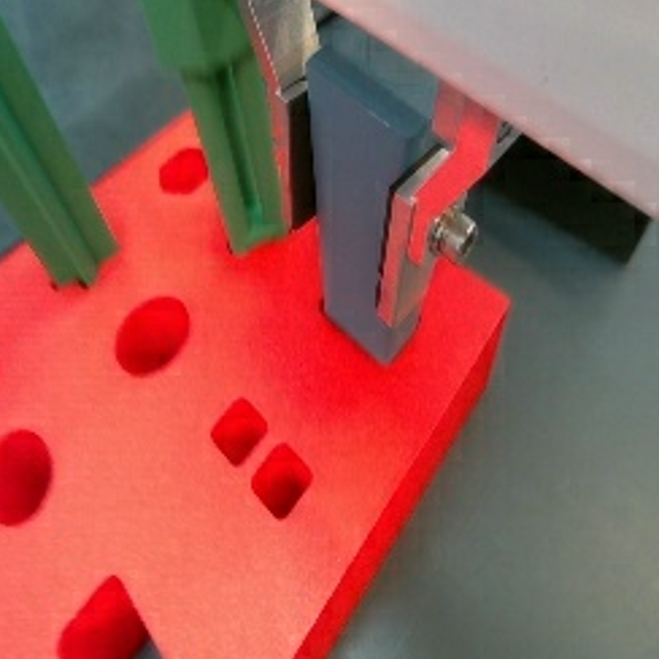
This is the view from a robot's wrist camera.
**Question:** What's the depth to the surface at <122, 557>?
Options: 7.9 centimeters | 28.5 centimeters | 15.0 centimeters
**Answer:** 15.0 centimeters

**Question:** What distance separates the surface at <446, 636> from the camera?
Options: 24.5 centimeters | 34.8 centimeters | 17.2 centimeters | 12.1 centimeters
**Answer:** 17.2 centimeters

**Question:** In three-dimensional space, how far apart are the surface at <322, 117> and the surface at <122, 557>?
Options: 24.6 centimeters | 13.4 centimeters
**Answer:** 13.4 centimeters

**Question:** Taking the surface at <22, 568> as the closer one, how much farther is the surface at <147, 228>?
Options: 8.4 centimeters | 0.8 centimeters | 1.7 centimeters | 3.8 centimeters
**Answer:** 8.4 centimeters

